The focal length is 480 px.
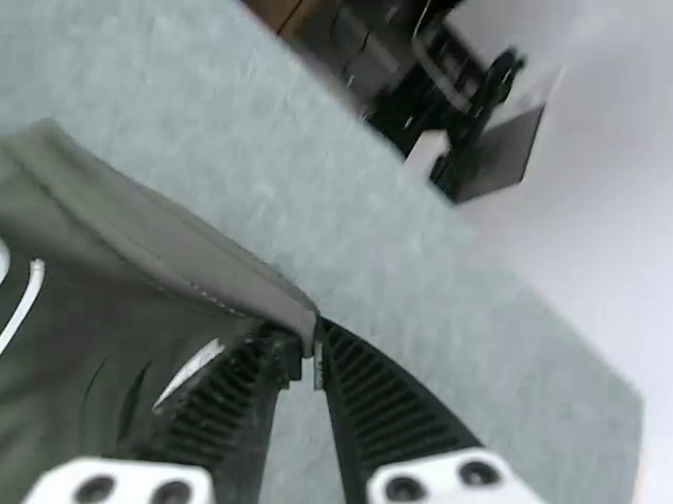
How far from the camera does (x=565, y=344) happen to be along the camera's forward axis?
446 millimetres

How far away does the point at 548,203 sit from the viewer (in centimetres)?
79.3

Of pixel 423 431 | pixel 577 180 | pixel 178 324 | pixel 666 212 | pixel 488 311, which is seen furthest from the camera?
pixel 577 180

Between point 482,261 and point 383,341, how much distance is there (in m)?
0.126

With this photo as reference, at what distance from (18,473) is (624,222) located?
0.715 metres

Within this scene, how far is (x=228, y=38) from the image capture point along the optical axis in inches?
12.89

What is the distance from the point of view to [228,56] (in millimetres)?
325

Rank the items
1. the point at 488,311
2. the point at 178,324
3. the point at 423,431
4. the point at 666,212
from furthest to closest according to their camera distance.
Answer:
the point at 666,212
the point at 488,311
the point at 178,324
the point at 423,431

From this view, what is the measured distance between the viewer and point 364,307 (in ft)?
1.132

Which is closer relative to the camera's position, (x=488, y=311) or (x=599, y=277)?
(x=488, y=311)

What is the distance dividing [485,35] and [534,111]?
35.5 centimetres

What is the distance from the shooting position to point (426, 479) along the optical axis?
7.4cm

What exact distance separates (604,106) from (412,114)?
38.6 cm

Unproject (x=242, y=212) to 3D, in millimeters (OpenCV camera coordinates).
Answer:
(-57, -21, 311)

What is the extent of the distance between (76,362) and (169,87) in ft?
0.563

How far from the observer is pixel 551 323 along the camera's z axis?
442mm

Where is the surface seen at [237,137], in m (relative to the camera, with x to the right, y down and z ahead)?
(-0.062, -0.072, 0.317)

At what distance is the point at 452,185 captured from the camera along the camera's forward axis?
999 millimetres

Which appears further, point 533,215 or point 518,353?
point 533,215

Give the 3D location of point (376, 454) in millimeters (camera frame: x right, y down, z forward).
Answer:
(8, 37, 84)

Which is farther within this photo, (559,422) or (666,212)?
(666,212)

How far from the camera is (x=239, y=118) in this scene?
0.321m
